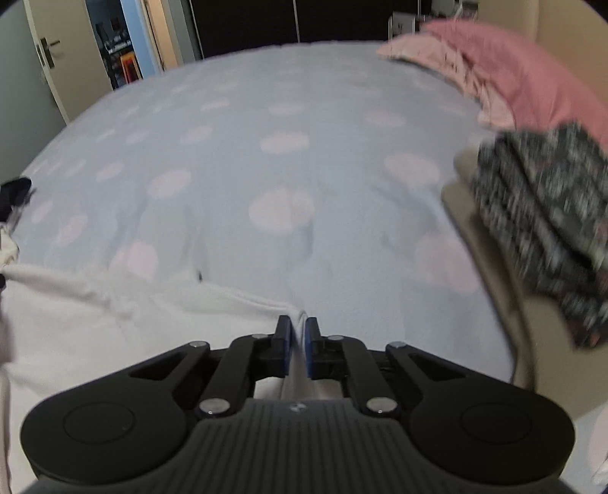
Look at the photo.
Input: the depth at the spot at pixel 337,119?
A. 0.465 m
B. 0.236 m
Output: A
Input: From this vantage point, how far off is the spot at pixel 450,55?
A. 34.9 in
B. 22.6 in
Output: B
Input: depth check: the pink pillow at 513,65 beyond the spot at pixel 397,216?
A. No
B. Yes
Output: B
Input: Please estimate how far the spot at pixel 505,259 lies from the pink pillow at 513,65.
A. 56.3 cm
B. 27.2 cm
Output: A
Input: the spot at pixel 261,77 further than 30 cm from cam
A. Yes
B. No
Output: A
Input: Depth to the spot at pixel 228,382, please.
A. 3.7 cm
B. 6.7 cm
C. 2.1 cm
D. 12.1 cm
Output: B
